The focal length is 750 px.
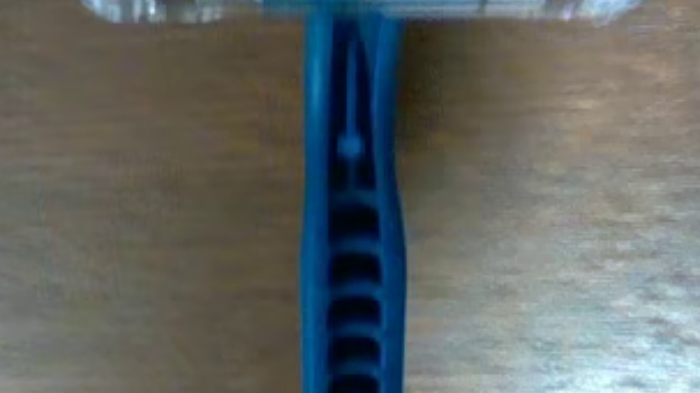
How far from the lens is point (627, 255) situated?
90 mm

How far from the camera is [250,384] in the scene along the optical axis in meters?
0.097

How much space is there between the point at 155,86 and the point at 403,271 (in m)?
0.035

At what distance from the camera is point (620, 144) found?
86 millimetres

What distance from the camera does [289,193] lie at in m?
0.090

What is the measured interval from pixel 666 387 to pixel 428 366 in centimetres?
3.0

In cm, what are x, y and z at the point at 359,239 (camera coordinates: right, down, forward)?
(0.1, 0.5, 8.1)

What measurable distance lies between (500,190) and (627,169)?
0.047 ft

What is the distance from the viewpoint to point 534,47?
8.4cm

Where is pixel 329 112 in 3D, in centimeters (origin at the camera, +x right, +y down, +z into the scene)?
(-0.2, -0.8, 7.8)

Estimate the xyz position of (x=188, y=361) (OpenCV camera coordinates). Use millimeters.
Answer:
(-21, 22, 96)

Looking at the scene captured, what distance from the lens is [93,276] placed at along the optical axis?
94 mm

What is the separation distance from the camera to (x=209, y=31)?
0.278 ft

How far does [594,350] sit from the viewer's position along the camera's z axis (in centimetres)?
9.3

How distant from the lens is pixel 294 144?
3.48 inches

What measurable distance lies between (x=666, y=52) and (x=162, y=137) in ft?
0.187
